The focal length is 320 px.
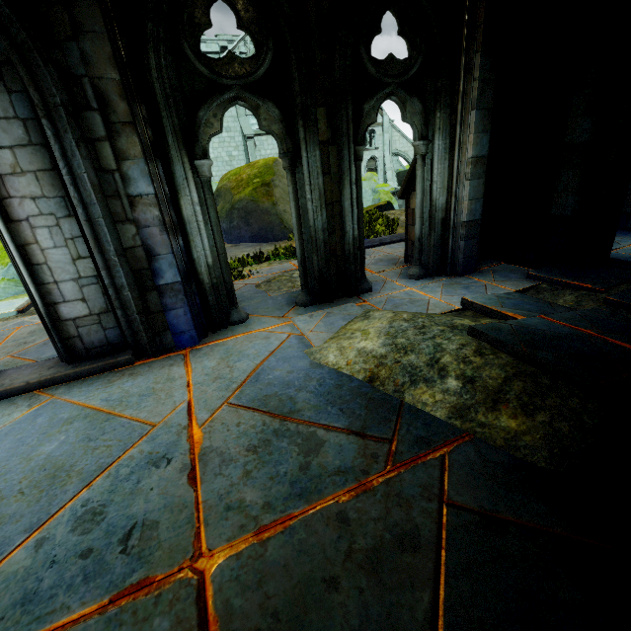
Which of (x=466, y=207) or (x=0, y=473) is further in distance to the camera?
(x=466, y=207)

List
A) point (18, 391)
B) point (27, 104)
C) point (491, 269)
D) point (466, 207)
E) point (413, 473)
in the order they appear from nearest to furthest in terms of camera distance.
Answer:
1. point (413, 473)
2. point (27, 104)
3. point (18, 391)
4. point (466, 207)
5. point (491, 269)

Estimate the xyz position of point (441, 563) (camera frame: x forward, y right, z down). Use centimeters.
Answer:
(165, 66, 129)

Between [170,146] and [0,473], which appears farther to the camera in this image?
[170,146]

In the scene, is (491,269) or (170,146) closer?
(170,146)

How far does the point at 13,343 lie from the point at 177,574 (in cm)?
520

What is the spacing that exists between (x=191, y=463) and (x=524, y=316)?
12.4ft

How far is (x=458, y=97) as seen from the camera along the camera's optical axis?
461 cm

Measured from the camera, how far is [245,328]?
14.9 ft

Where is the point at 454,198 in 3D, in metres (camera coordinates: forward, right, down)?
(5.17, 2.28, -1.91)

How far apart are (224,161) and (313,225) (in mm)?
24415

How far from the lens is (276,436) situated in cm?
257

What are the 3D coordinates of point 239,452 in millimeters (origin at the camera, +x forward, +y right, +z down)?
(2460, -590, 1068)

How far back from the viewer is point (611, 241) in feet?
17.6

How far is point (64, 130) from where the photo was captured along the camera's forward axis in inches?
118

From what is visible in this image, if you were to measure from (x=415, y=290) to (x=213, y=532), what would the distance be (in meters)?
4.42

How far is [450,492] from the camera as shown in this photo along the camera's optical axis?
78.5 inches

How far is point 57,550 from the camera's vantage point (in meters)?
1.91

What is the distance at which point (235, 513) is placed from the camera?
2007 millimetres

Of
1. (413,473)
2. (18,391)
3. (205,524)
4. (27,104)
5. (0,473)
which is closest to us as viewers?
(205,524)

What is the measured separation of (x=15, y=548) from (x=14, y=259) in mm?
2739

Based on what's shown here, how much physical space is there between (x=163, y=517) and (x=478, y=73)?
20.4ft

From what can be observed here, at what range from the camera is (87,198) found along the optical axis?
3268mm
